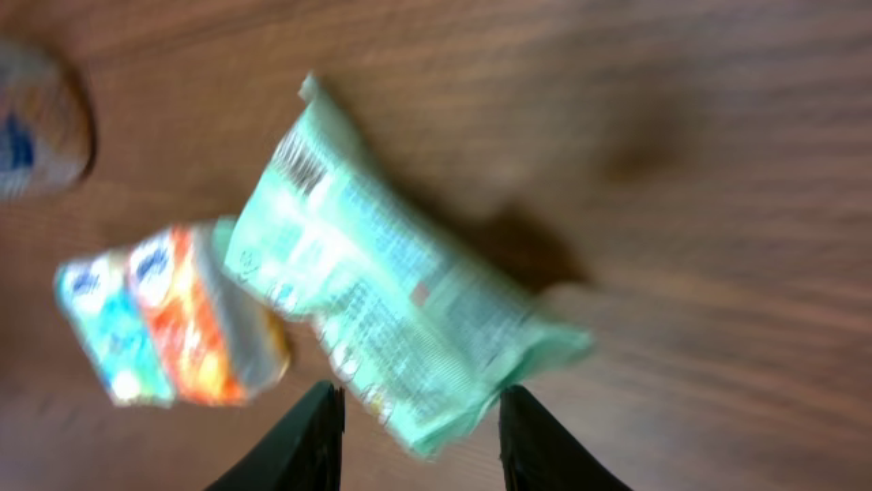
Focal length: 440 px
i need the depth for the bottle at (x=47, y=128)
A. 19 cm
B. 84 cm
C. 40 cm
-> A. 19 cm
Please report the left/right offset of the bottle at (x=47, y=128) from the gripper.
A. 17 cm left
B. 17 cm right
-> A. 17 cm left
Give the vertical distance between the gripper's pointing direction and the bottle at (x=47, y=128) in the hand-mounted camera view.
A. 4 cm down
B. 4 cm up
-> B. 4 cm up
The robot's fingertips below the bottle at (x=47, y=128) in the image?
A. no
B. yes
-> B. yes
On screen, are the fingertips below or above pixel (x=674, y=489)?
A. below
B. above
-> B. above
